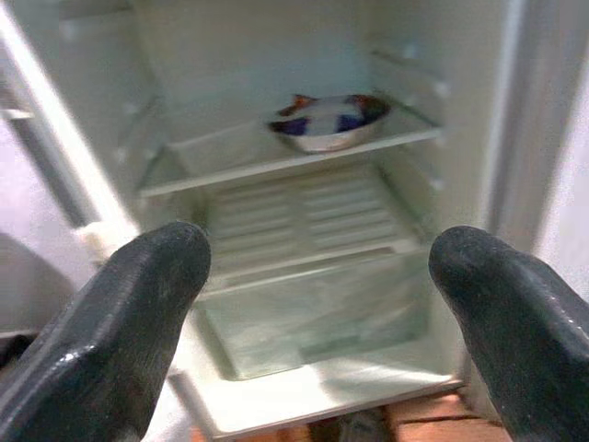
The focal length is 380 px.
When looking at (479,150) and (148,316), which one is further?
(479,150)

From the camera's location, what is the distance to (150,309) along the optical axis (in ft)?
0.230

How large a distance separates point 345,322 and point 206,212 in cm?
32.7

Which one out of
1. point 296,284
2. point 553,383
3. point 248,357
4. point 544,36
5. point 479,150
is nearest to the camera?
point 553,383

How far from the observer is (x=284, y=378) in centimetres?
68.2

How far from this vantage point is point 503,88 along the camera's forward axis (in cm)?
35.9

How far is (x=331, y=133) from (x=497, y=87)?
17.6 centimetres

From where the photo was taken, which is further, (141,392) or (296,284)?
(296,284)

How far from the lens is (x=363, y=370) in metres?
0.673

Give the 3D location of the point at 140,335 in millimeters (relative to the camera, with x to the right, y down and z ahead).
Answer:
(-28, 21, 67)

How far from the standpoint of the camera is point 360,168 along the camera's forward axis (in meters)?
0.749

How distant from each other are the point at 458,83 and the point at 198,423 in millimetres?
607

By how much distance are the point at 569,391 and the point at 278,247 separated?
0.540 metres

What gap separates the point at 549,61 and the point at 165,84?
0.544 m

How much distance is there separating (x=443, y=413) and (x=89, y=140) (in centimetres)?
67.3

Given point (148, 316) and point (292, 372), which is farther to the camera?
point (292, 372)

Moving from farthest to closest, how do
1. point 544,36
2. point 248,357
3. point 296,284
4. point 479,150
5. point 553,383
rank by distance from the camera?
1. point 248,357
2. point 296,284
3. point 479,150
4. point 544,36
5. point 553,383

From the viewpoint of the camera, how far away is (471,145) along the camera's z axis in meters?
0.427

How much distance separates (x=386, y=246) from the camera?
22.09 inches

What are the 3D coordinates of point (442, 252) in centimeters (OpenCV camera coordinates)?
(3.6, 0.8, 9.5)

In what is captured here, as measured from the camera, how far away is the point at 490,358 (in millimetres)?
81

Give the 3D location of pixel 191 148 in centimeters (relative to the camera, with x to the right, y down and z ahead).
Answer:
(-12.6, -8.5, 45.1)

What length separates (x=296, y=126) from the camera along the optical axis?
480mm
